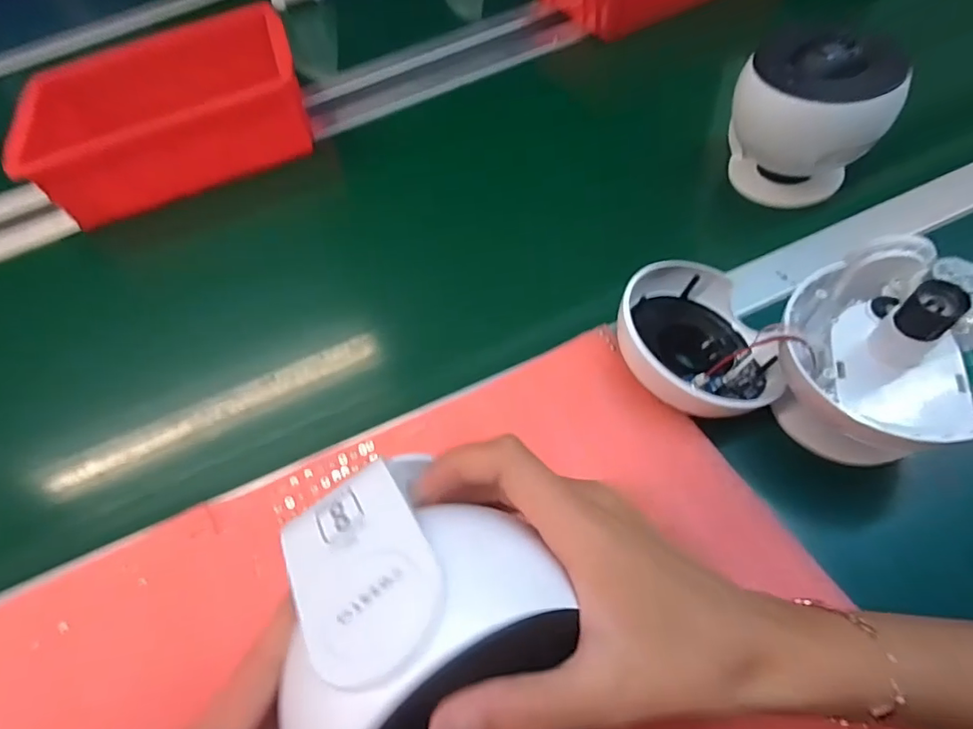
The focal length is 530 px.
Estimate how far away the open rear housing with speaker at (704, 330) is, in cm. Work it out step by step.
Opposite edges: (618, 345), (778, 346)
True size ≈ 10.9 cm
Size in pixels = √((778 - 618)² + (346 - 345)²) = 160 px
Distance from the camera = focal length × true size / size in pixels = 530 × 10.9 / 160 = 36.1 cm
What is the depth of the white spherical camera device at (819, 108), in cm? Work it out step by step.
Opposite edges: (732, 98), (907, 98)
True size ≈ 14.6 cm
Size in pixels = 907 - 732 = 175 px
Distance from the camera = focal length × true size / size in pixels = 530 × 14.6 / 175 = 44.2 cm
